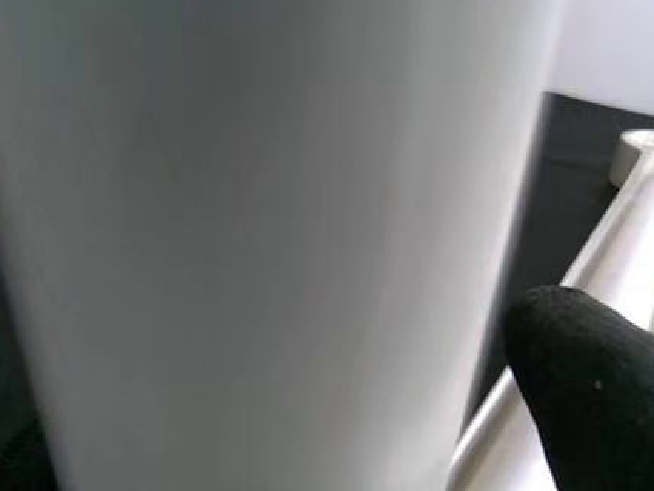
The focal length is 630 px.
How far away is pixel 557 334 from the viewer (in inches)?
3.38

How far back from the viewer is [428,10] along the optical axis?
50 millimetres

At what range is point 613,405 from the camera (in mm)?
74

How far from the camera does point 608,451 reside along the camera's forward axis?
2.88 inches

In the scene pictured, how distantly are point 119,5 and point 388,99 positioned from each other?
2.2 cm

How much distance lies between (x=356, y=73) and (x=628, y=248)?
36.5cm

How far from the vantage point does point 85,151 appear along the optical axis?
5.1 cm

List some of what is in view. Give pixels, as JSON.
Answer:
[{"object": "leg", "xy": [248, 240]}]

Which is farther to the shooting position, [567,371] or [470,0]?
[567,371]

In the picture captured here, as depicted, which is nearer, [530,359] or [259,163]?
[259,163]

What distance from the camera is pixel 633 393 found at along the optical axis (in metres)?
0.072

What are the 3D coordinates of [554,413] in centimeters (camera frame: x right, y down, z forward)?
(2.9, 2.2, 8.3)

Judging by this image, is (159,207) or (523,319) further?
(523,319)

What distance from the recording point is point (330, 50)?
4.8cm

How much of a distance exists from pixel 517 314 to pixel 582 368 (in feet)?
0.050

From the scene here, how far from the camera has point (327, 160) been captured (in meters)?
0.051

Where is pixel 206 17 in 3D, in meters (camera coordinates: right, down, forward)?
(-0.009, -0.017, 0.045)

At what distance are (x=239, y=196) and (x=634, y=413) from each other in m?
0.051
